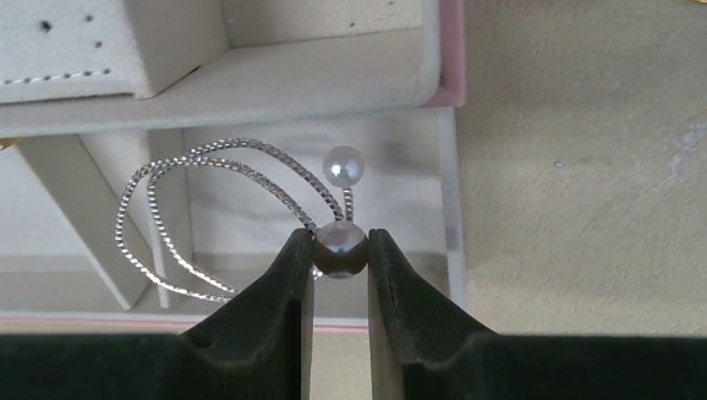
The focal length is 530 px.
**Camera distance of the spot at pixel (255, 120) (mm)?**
81

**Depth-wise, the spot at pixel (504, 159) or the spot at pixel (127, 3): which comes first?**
spot at pixel (127, 3)

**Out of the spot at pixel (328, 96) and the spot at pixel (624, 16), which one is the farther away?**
spot at pixel (624, 16)

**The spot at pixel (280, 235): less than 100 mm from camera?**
no

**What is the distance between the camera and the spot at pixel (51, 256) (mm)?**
229

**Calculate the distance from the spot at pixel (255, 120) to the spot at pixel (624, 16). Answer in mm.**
113

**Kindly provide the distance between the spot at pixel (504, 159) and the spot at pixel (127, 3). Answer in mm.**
120

